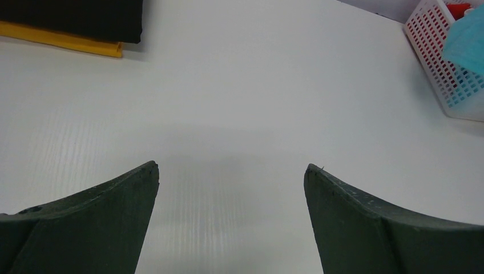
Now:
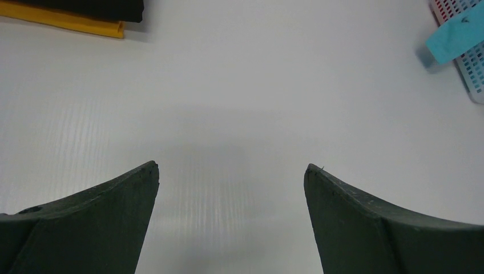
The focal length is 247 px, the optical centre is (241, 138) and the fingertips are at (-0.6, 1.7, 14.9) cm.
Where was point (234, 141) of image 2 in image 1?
[228, 155]
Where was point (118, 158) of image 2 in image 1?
[116, 170]
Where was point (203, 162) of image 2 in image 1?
[197, 174]
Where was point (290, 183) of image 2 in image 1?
[282, 194]
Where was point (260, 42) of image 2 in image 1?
[251, 63]
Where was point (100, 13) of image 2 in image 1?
[101, 35]
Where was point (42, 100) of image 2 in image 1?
[43, 114]
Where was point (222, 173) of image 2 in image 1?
[216, 184]
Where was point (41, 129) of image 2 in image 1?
[42, 142]
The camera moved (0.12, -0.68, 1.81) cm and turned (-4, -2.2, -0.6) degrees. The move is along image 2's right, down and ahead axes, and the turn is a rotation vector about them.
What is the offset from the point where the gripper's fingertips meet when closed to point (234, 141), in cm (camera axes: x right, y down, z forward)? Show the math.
Same point in image 1: (228, 155)
Lens distortion: small
With the camera's turn undone = (228, 155) rotated by (4, 2.2, 0.6) degrees = (237, 138)
Parallax in x = 237 - 234 = 3 px, too small to triangulate
Depth by eye ≈ 29.1 cm
Right of the camera = (x - centre x) · depth / focal length = (234 - 241) · 29.1 / 247 = -0.8 cm
Down from the camera = (y - centre y) · depth / focal length = (141 - 138) · 29.1 / 247 = 0.4 cm
From the fingertips = (right, down, depth) - fingertips = (-0.8, 0.4, 29.1) - (-0.6, 1.7, 14.9) = (-0.2, -1.3, 14.2) cm
Between the fingers? no
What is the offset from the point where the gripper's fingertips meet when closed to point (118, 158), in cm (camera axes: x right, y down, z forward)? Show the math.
Same point in image 1: (116, 170)
Lens distortion: small
With the camera's turn undone = (116, 170) rotated by (4, 2.2, 0.6) degrees = (128, 151)
Parallax in x = 128 - 118 = 10 px
Pixels from centre = 128 - 241 = -113 px
Depth = (focal length · move right - pixels from centre · move ahead) / parallax = (247 · 0.12 - (-113) · 1.81) / 10 = (29.64 - (-204.53)) / 10 = 234.17 / 10 = 23.4 cm
Right of the camera = (x - centre x) · depth / focal length = (118 - 241) · 23.4 / 247 = -11.7 cm
Down from the camera = (y - centre y) · depth / focal length = (158 - 138) · 23.4 / 247 = 1.9 cm
From the fingertips = (right, down, depth) - fingertips = (-11.7, 1.9, 23.4) - (-0.6, 1.7, 14.9) = (-11.1, 0.2, 8.5) cm
Between the fingers? no
